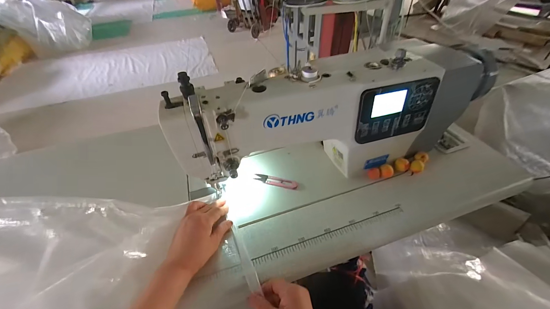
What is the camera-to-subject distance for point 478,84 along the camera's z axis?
1.421 feet

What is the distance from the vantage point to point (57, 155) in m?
0.662

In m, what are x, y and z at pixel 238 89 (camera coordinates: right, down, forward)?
(-0.056, -0.100, 0.362)

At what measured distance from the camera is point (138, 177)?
1.835 ft

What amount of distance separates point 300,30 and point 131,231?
5.698 ft

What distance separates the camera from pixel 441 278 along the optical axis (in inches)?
25.15

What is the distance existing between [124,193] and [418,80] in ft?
2.094

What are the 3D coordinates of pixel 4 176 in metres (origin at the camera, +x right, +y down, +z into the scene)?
(-0.698, 0.058, 0.604)

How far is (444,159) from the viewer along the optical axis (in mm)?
543

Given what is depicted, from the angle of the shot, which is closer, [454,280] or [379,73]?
[379,73]

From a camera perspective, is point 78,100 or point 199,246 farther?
point 78,100

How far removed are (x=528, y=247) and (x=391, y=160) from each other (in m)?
0.598

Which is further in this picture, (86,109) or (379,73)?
(86,109)

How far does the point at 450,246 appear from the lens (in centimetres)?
83.8

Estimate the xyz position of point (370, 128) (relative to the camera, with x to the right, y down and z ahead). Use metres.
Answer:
(0.167, -0.045, 0.412)

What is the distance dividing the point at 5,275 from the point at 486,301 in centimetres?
94.9

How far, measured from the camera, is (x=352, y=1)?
602 mm

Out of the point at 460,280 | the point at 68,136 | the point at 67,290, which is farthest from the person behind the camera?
the point at 68,136

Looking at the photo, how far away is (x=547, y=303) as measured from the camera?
525 millimetres

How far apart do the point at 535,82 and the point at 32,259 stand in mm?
1837

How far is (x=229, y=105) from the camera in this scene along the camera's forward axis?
0.335 metres

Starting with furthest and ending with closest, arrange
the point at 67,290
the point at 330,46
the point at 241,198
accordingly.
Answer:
the point at 330,46
the point at 241,198
the point at 67,290

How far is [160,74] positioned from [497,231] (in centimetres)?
275.0
